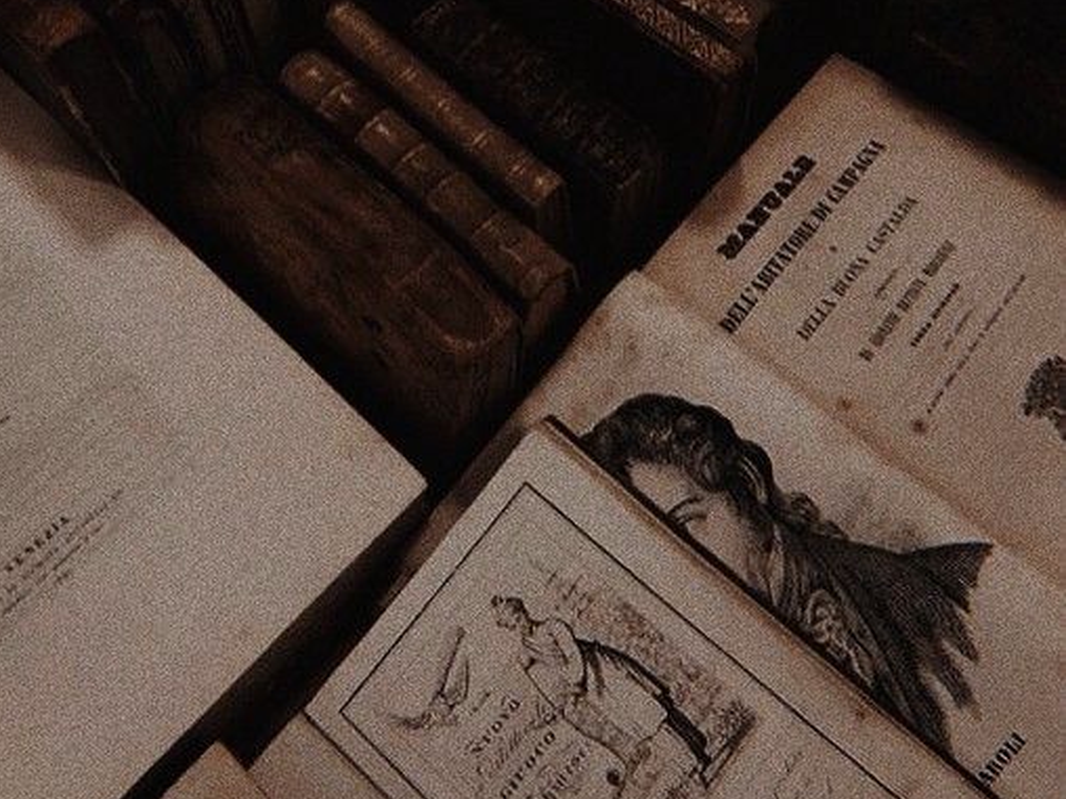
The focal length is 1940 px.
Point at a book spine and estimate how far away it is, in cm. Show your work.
Pixel: (454, 120)
Opposite edges: (330, 9), (567, 225)
Size in pixels = √((567 - 330)² + (225 - 9)²) = 321 px
Real size ≈ 12.4 cm
Distance from the camera = focal length × real size / size in pixels = 1940 × 12.4 / 321 = 74.9 cm
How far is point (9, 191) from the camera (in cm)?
76.9
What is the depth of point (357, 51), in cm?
76.5
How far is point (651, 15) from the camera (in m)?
0.741
